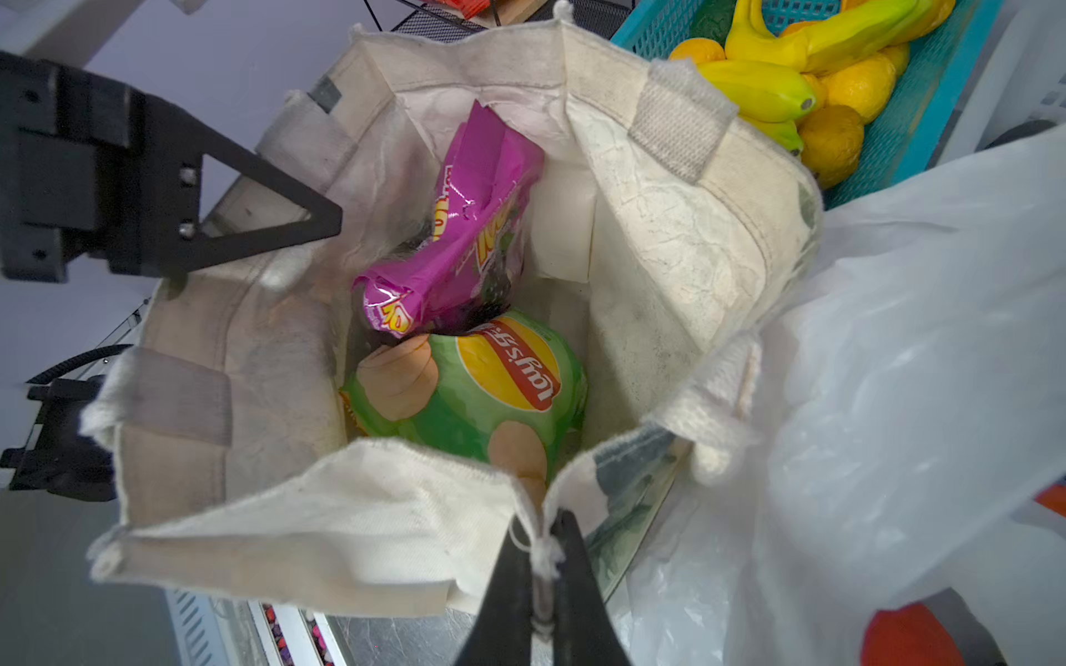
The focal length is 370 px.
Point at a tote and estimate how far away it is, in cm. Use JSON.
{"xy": [675, 211], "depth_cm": 16.6}
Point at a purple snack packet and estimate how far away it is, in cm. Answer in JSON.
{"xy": [446, 289], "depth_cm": 20.7}
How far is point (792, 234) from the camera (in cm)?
12.7
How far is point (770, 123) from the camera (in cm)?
27.8
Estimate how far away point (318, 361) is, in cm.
21.9
